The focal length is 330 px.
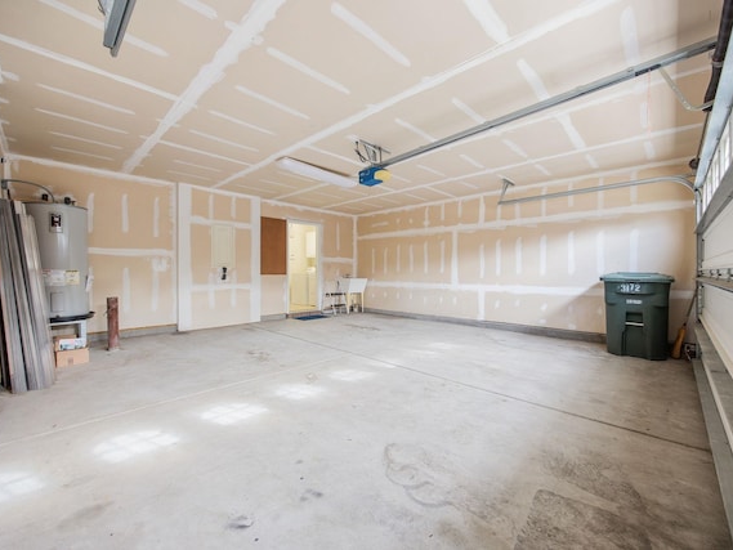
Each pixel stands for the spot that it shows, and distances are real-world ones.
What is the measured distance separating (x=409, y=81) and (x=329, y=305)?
6.20 m

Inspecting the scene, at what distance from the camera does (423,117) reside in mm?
3031

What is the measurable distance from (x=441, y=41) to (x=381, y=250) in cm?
600

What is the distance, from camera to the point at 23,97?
9.53 feet

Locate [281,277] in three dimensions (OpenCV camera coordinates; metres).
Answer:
(-1.81, 0.05, 7.20)

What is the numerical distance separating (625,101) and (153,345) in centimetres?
607

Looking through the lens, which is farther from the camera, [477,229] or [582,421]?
[477,229]

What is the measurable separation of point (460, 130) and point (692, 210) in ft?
10.9

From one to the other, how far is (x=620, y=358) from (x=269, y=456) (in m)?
4.08

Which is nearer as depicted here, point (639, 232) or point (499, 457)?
point (499, 457)

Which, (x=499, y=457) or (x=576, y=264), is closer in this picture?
(x=499, y=457)

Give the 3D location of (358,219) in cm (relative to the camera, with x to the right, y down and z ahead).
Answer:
(-16, -145, 852)

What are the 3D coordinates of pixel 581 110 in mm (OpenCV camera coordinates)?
(1914, -1461, 2791)

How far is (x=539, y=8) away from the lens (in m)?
1.74

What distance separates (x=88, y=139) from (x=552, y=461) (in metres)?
5.33

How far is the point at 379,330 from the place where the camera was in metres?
5.92

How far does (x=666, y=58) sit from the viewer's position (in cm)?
194

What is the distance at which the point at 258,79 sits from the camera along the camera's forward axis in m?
2.54

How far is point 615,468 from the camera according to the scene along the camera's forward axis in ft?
5.64

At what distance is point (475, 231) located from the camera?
616 centimetres

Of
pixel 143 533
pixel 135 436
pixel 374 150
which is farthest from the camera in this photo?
pixel 374 150

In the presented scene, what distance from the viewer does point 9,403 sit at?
109 inches

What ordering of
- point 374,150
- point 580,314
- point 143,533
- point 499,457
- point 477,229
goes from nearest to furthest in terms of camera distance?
point 143,533, point 499,457, point 374,150, point 580,314, point 477,229
